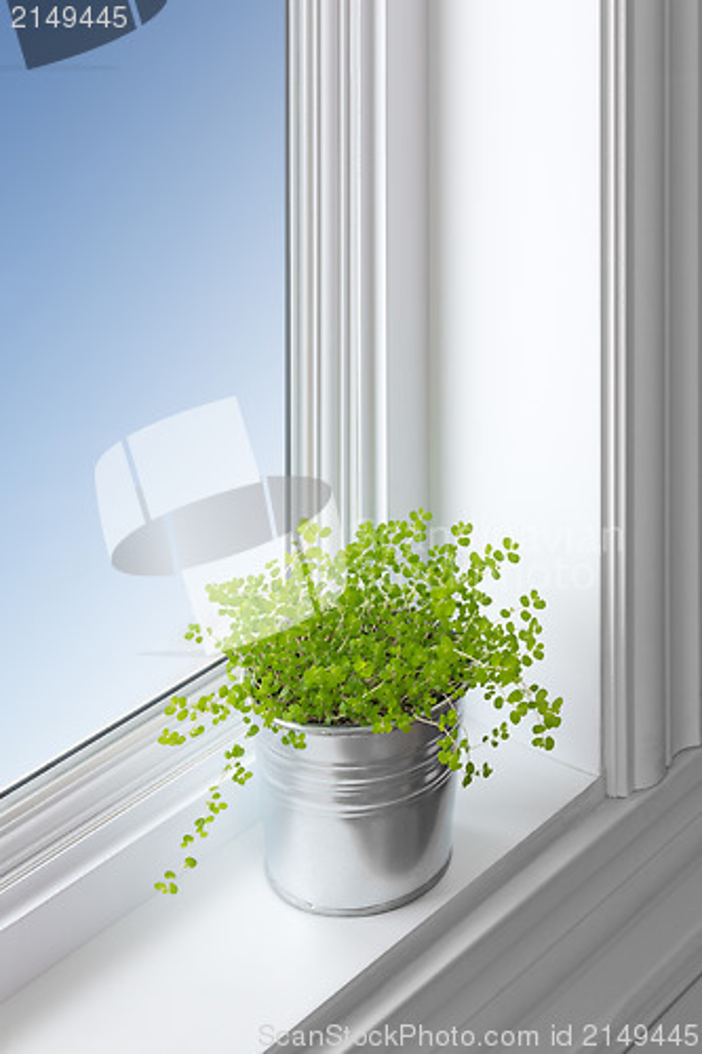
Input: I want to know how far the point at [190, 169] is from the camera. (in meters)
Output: Approximately 0.900 meters
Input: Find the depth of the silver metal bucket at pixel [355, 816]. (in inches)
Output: Approximately 33.4 inches
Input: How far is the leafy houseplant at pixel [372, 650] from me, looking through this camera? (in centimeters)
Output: Approximately 85.9 centimeters
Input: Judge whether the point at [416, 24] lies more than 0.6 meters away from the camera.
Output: Yes
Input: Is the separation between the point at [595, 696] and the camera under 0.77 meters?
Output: No
